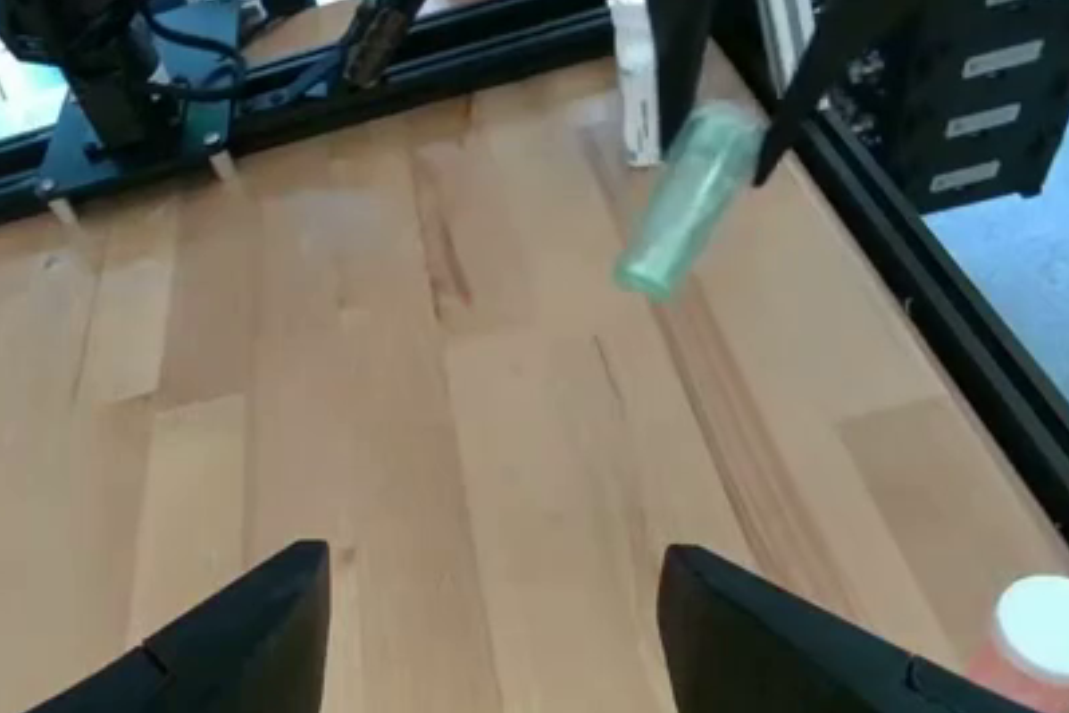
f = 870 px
gripper opening for the pale green translucent bottle	0.9 in.
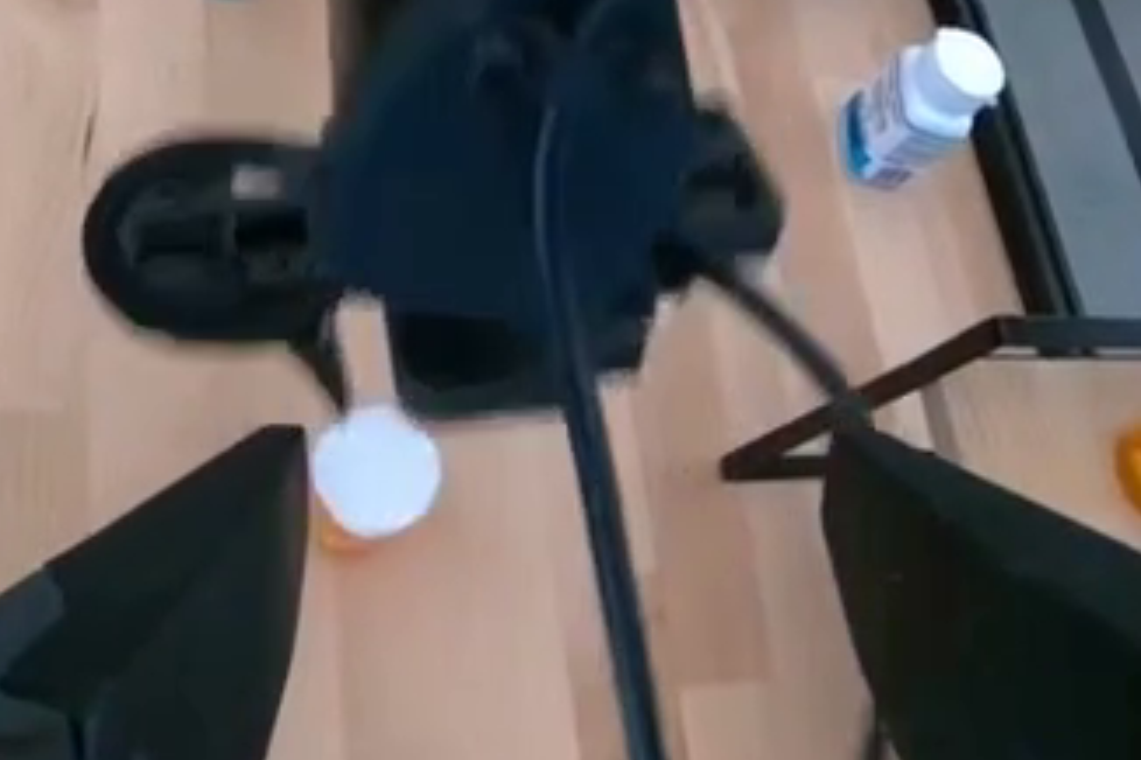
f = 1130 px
gripper opening for the white bottle at (911,117)	2.0 in.
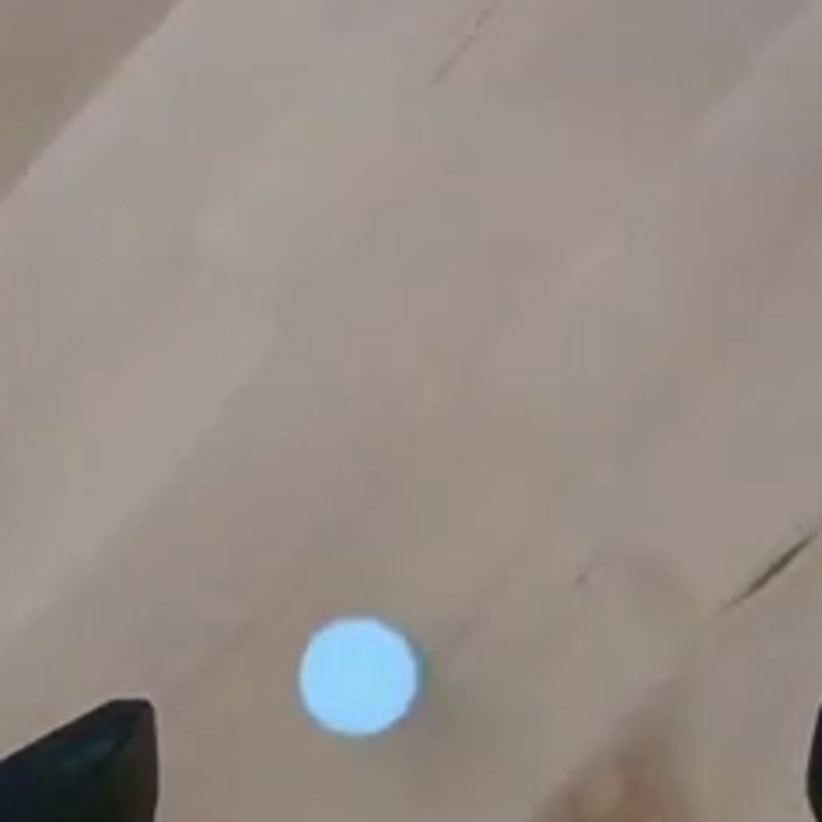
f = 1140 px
gripper opening for the white cap	1.1 in.
